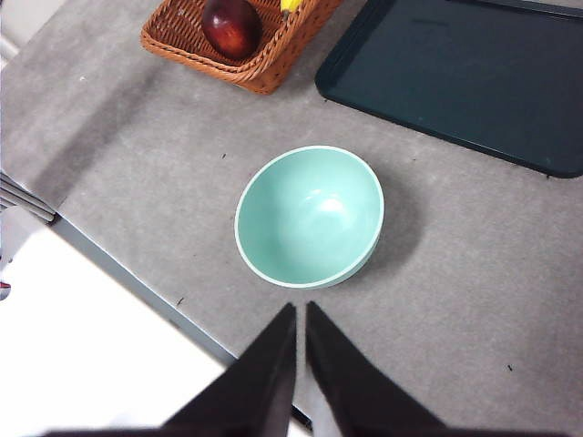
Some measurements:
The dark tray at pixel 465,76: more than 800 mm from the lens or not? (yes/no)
No

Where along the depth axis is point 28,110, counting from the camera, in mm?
588 mm

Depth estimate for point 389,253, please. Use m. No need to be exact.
0.34 m

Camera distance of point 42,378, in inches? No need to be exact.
16 in

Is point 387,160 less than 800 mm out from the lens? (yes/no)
Yes

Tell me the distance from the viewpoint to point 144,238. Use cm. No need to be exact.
42 cm

